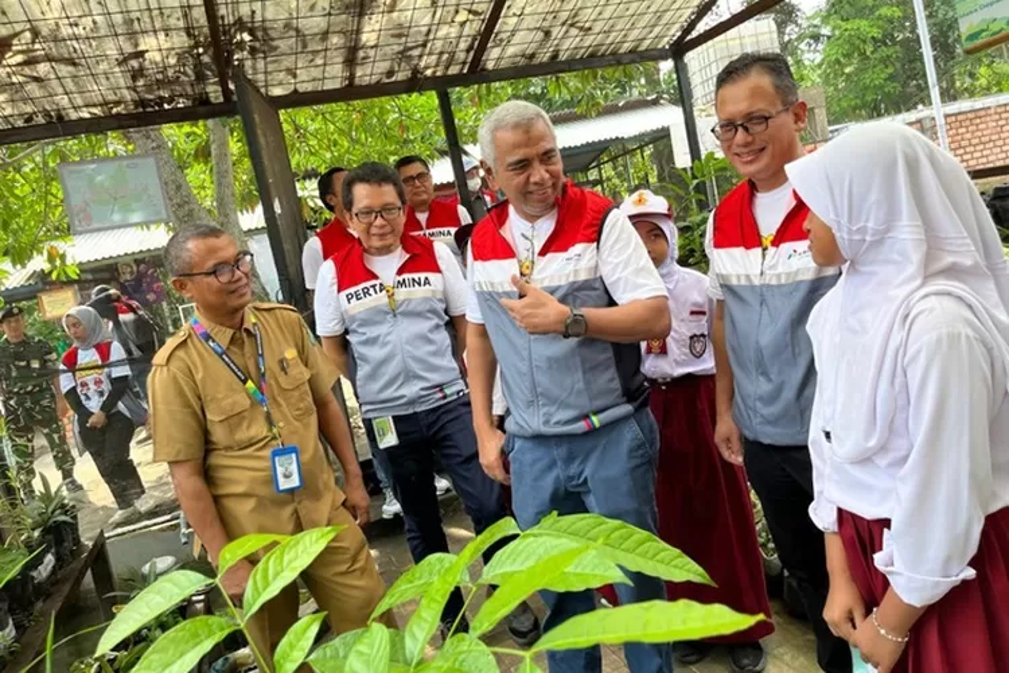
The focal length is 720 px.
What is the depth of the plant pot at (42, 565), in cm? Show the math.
Edges: (52, 537), (36, 594)
Physical size ~ 23.0 cm
Apparent size = sqrt((52 - 36)**2 + (594 - 537)**2) = 59 px
Distance from the camera = focal length * physical size / apparent size = 720 * 23.0 / 59 = 280.7 cm
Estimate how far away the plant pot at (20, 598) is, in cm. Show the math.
Edges: (25, 565), (25, 627)
Physical size ~ 21.6 cm
Apparent size = 627 - 565 = 62 px
Distance from the camera = focal length * physical size / apparent size = 720 * 21.6 / 62 = 250.8 cm
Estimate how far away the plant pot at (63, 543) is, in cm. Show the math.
Edges: (57, 520), (68, 563)
Physical size ~ 18.8 cm
Apparent size = sqrt((68 - 57)**2 + (563 - 520)**2) = 44 px
Distance from the camera = focal length * physical size / apparent size = 720 * 18.8 / 44 = 307.6 cm
